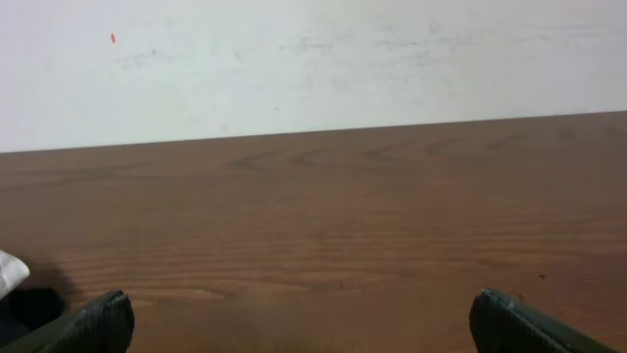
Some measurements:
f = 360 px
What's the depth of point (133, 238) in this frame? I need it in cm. approximately 38.5 cm
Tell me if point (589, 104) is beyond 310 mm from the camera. yes
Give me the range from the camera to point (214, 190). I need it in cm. approximately 46.7 cm
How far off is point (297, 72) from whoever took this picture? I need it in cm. approximately 58.0 cm
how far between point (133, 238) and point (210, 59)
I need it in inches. approximately 11.9 in
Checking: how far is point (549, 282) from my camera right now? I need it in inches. approximately 12.9 in
